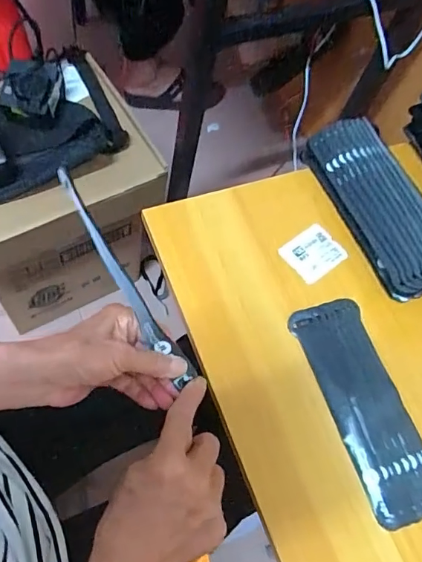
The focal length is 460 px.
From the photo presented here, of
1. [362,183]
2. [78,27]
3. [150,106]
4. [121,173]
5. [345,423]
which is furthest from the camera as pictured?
[150,106]

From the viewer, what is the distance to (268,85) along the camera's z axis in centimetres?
115.2

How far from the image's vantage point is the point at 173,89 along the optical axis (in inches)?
48.64

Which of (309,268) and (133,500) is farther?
(309,268)

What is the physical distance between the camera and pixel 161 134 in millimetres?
1365

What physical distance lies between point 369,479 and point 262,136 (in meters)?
1.03

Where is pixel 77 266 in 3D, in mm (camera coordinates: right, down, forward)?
(-239, -25, 808)

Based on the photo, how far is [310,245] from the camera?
0.51m

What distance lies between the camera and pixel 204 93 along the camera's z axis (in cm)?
121.3

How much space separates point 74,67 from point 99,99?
68 mm

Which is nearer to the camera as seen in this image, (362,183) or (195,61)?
(362,183)

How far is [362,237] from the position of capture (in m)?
0.51

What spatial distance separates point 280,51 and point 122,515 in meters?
1.01

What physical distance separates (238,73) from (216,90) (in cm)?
8.0

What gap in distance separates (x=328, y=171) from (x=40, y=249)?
1.375 ft

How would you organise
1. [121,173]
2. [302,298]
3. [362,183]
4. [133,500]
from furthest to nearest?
1. [121,173]
2. [362,183]
3. [302,298]
4. [133,500]

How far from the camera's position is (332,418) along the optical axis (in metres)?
0.42

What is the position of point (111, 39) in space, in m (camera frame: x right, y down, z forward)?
(-0.236, -0.562, 1.108)

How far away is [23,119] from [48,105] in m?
0.04

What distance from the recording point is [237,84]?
1.17 meters

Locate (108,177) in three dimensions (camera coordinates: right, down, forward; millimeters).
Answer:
(-150, -149, 673)

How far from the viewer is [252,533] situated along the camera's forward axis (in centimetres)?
80.7
